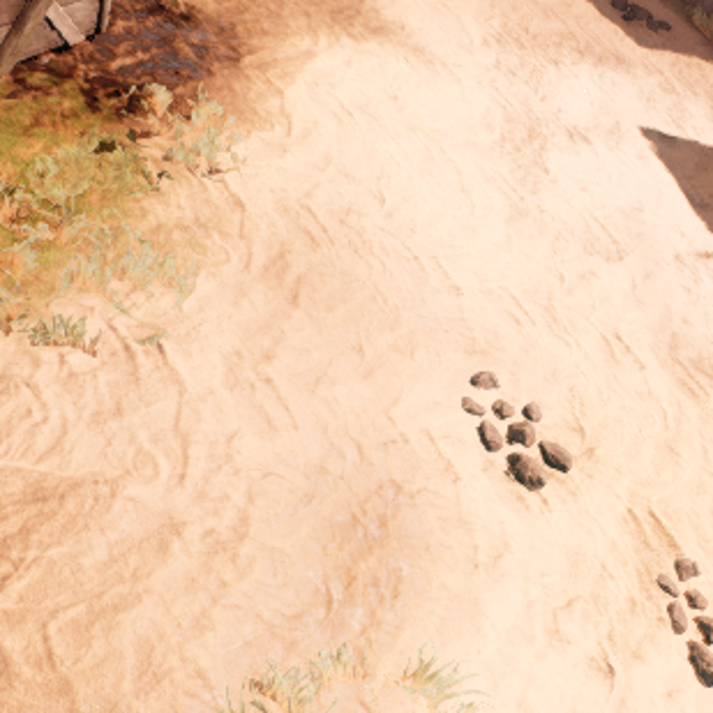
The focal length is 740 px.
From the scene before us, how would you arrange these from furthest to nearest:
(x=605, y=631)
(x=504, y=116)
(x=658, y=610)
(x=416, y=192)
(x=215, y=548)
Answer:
(x=504, y=116), (x=416, y=192), (x=658, y=610), (x=605, y=631), (x=215, y=548)

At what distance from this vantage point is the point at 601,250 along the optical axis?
5.73 m

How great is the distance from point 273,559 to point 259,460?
1.56 ft

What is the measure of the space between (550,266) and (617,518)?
2.01 m

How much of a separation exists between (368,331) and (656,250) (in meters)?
3.23

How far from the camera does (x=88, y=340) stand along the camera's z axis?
3390 mm

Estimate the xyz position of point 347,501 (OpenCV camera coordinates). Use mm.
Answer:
(-36, 668, 3336)

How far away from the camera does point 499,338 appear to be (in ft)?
14.8

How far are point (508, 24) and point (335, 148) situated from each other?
13.3ft

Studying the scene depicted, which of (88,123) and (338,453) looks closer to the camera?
(338,453)

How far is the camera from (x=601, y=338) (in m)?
4.96

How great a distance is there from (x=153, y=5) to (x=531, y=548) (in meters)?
4.61

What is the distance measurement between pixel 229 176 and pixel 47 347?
1.71 meters

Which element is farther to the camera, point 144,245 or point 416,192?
point 416,192

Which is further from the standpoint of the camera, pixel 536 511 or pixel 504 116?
pixel 504 116

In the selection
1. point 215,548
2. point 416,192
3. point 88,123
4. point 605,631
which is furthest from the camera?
point 416,192

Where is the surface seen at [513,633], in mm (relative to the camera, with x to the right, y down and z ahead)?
(712, 1253, 3251)

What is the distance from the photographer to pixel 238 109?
508cm

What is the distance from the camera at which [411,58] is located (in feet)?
21.3

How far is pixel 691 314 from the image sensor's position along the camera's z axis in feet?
18.5

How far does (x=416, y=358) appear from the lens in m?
4.08

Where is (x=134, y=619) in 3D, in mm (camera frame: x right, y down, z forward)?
(-798, 959, 2665)

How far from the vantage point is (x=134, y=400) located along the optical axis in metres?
3.27
